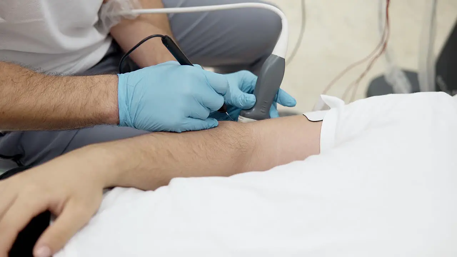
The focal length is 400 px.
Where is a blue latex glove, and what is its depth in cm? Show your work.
Pixel: (170, 97)
Edges: (118, 100), (226, 92)
Apparent size = √((226 − 118)² + (100 − 92)²) = 108 px
Physical size ≈ 15.0 cm
Depth = focal length × physical size ÷ apparent size = 400 × 15.0 ÷ 108 = 55.6 cm
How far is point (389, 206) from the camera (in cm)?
41.6
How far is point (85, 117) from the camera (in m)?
0.559
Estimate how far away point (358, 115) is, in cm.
54.3
